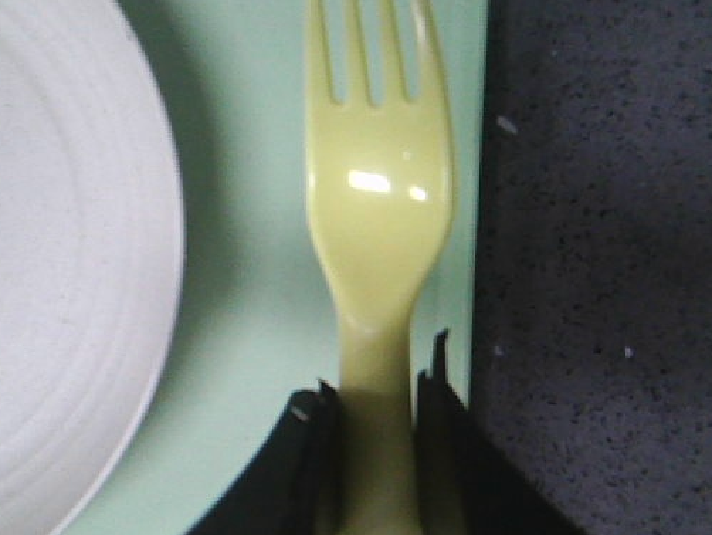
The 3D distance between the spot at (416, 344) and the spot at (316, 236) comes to 0.105 metres.
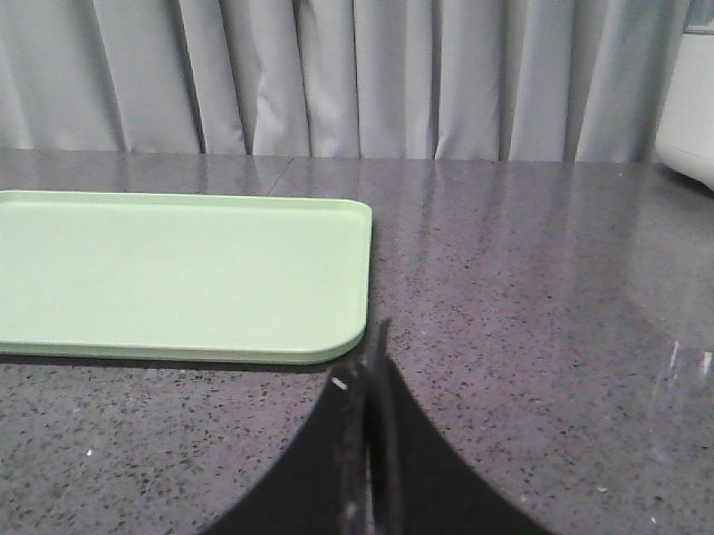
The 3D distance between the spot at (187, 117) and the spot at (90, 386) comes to 0.551 metres.
